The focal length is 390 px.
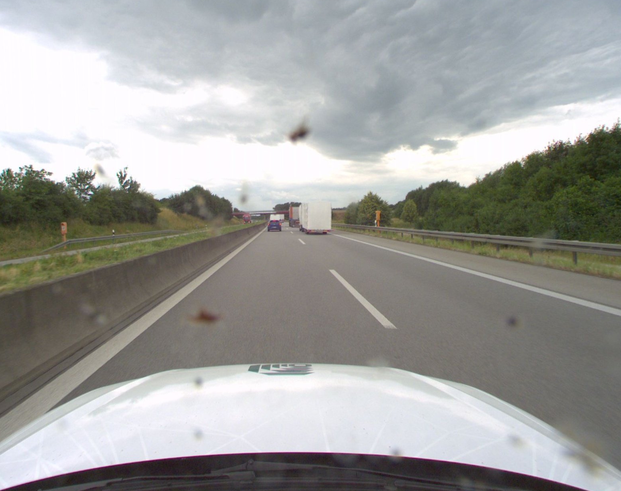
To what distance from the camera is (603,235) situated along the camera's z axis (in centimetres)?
3394

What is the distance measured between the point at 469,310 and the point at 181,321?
4.55 metres

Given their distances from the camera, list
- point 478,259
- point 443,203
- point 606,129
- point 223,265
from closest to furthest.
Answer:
point 223,265 → point 478,259 → point 606,129 → point 443,203

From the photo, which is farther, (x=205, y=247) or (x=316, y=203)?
(x=316, y=203)

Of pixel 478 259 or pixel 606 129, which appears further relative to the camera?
pixel 606 129

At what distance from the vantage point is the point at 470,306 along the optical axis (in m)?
6.90

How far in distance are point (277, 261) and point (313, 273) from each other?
2.97 meters

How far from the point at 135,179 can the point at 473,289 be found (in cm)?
6080

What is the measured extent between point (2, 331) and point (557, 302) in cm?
803

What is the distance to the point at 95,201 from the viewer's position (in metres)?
46.0

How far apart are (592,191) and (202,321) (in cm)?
4082

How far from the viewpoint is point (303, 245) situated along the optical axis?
21.9 meters

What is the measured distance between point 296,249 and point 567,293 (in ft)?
41.8

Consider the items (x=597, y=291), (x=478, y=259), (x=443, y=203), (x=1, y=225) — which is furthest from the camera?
(x=443, y=203)

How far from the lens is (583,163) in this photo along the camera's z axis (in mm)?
45158

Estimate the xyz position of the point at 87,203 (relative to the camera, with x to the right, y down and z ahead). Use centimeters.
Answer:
(-2861, -532, 4662)

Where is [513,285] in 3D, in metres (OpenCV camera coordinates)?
(4.32, 0.82, 8.95)

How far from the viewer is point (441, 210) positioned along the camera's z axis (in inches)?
2353

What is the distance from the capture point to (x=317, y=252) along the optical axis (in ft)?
58.7

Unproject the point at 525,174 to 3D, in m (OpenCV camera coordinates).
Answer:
(29.20, -9.84, 55.94)

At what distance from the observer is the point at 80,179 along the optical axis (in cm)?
4560

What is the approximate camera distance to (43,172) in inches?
1327

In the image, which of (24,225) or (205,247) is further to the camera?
(24,225)
